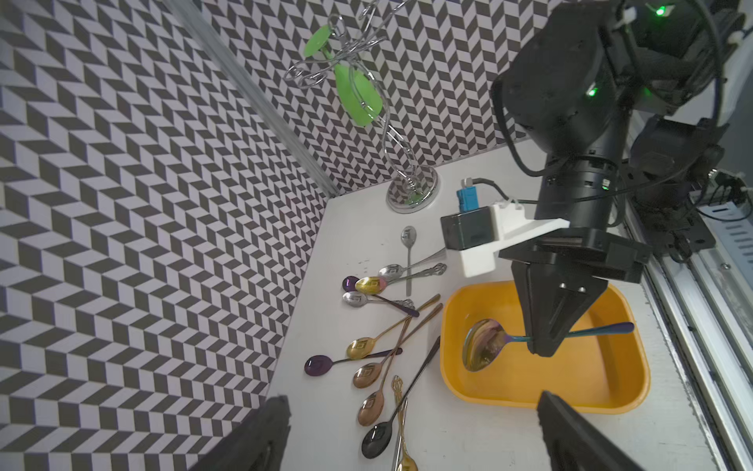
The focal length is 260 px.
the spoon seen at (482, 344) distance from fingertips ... 156 mm
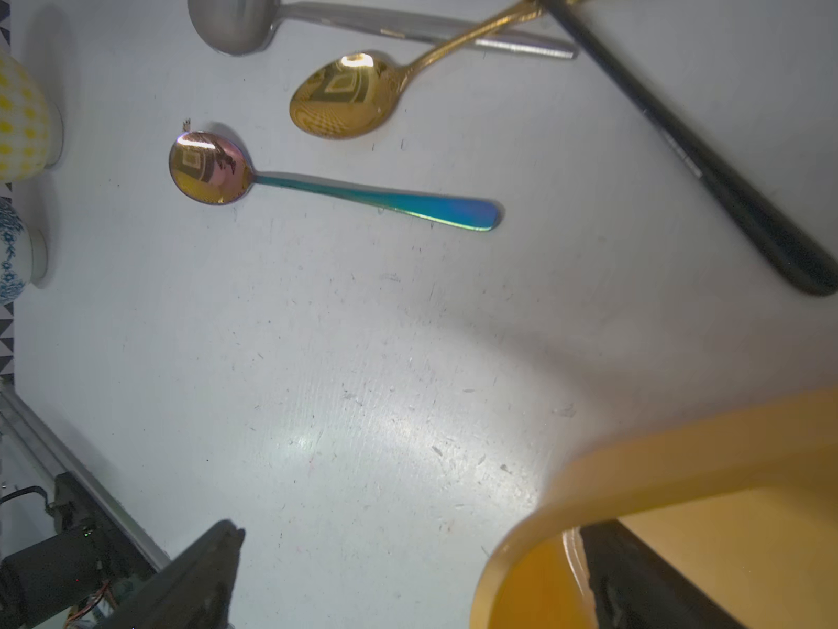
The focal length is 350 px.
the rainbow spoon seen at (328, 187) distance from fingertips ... 152 mm
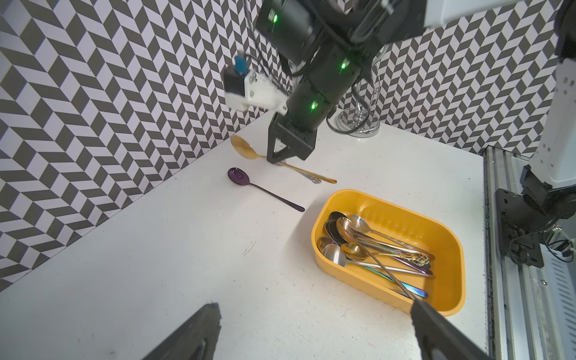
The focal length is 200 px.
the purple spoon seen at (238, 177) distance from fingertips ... 434 mm
